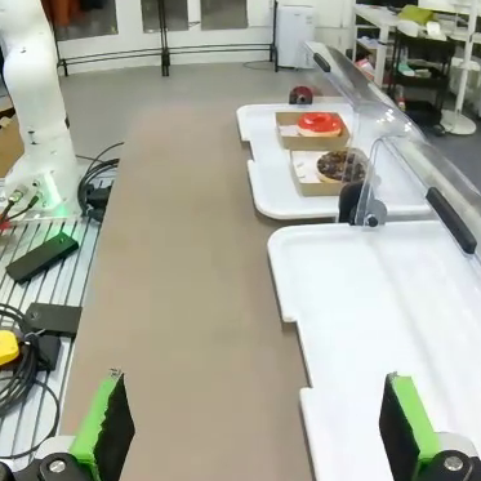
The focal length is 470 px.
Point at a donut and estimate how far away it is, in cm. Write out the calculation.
Location: (316, 124)
Opposite edges: (298, 124), (341, 124)
Span in the image = 341 - 298 = 43 px
Physical span ≈ 9.1 cm
Distance from the camera = focal length × physical span / span in the image = 470 × 9.1 / 43 = 99.5 cm
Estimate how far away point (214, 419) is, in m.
0.478
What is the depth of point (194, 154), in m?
0.925
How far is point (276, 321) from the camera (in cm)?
58.3
